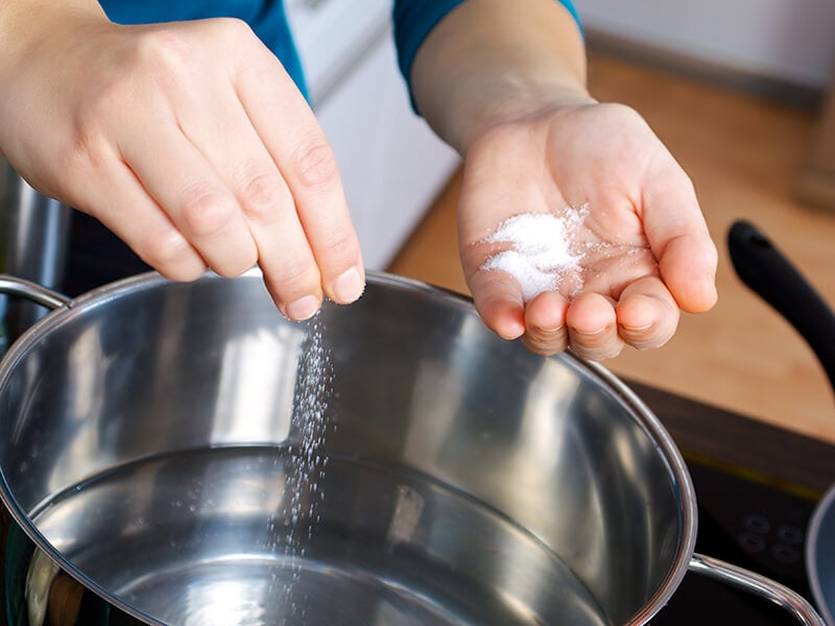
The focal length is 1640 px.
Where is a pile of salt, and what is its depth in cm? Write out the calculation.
Pixel: (539, 250)
Edges: (481, 268), (587, 214)
Span in pixels = sqrt((587 - 481)^2 + (268 - 214)^2) = 119 px
True span: about 4.3 cm
Depth = focal length * true span / span in pixels = 1640 * 4.3 / 119 = 59.3 cm
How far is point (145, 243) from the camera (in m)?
0.470
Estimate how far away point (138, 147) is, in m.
0.460
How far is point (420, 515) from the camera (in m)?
0.594
